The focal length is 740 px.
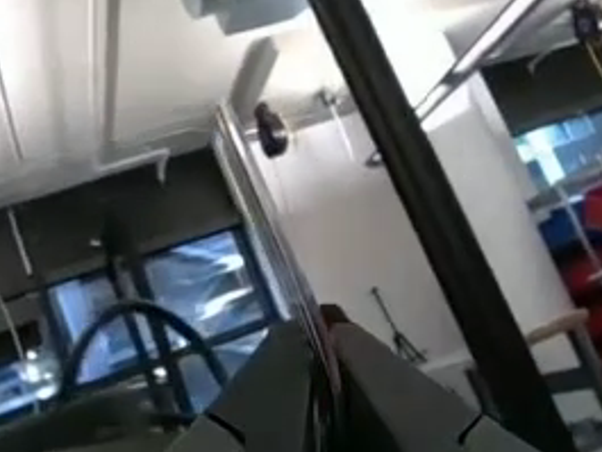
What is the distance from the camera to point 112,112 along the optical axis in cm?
421.7

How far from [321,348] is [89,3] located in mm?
3441

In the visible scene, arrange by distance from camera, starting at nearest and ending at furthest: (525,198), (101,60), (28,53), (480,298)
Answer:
(480,298), (28,53), (101,60), (525,198)

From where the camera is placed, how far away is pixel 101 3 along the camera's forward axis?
328.1 cm

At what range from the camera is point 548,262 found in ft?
14.969

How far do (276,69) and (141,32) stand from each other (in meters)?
1.000

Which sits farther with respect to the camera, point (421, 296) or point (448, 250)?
point (421, 296)

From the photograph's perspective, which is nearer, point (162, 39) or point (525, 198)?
point (162, 39)

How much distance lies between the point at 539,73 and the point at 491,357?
5.174m

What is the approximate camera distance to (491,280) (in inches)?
23.91

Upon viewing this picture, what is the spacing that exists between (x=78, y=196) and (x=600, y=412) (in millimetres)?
3331

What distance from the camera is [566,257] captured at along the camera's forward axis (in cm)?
448.9

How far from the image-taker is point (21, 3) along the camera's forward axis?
3057mm

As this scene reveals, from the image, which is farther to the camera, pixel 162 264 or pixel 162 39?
pixel 162 264

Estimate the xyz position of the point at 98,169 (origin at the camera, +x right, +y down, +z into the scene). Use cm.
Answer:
(-132.6, -37.0, 473.4)

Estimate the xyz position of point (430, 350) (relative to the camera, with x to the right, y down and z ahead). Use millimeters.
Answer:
(812, 794, 4738)

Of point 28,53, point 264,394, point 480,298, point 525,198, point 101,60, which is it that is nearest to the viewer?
point 264,394

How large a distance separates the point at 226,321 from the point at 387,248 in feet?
3.859

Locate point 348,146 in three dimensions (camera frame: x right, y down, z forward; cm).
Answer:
(32.1, -55.4, 518.2)

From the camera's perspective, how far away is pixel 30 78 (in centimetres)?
355.8

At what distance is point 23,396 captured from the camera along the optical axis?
4144 mm

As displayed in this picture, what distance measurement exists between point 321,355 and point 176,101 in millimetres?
4464

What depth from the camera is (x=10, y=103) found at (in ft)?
12.081
